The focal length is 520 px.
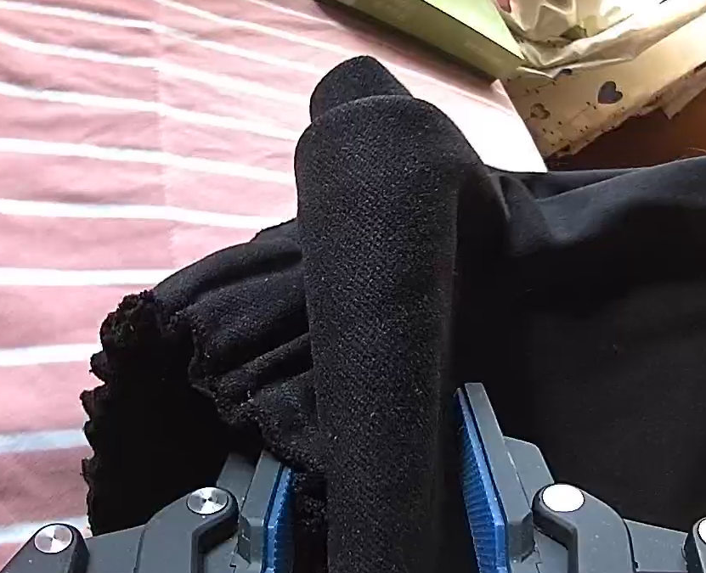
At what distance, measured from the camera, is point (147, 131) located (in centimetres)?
23.0

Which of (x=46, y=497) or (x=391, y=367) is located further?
(x=46, y=497)

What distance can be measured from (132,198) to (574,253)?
0.610 ft

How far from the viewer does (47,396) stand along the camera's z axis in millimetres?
160

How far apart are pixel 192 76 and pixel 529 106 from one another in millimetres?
802

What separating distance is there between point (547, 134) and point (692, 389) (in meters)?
0.835

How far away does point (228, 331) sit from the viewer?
11.2cm

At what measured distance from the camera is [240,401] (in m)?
0.108

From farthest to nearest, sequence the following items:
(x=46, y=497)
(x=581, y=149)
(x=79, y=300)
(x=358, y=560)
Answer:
(x=581, y=149) → (x=79, y=300) → (x=46, y=497) → (x=358, y=560)

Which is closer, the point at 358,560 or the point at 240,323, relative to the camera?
the point at 358,560

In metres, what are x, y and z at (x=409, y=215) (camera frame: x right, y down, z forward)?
(0.012, -0.015, 0.109)

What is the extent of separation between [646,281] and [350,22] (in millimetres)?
308

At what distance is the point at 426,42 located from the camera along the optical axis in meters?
0.437

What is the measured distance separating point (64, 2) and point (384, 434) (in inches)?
10.80

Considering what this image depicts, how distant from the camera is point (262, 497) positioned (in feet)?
0.297

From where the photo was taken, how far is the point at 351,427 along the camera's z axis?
0.096 metres

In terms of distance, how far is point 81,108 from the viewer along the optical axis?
0.692 ft

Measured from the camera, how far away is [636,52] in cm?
64.1

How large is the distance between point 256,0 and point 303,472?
0.329 meters

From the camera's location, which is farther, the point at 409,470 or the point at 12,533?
the point at 12,533

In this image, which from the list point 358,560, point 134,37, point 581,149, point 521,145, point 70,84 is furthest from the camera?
point 581,149

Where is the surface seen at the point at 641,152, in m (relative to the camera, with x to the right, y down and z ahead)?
(0.629, -0.290, 0.993)

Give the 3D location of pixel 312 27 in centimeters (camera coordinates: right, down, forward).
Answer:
(-3.2, -18.9, 35.0)
